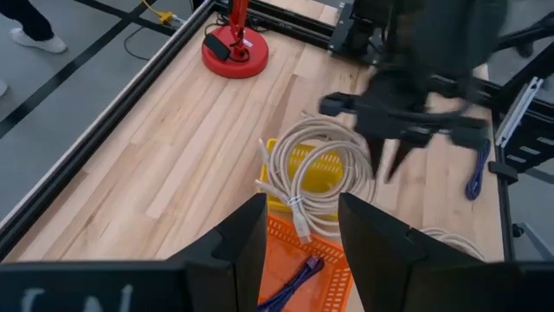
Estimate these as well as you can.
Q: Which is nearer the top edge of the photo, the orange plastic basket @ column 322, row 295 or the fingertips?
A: the fingertips
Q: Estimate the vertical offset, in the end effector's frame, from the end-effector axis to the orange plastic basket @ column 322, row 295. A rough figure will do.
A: 27 cm down
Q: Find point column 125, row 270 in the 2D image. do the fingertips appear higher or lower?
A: higher
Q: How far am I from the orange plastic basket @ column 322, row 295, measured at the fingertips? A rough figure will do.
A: 35 cm
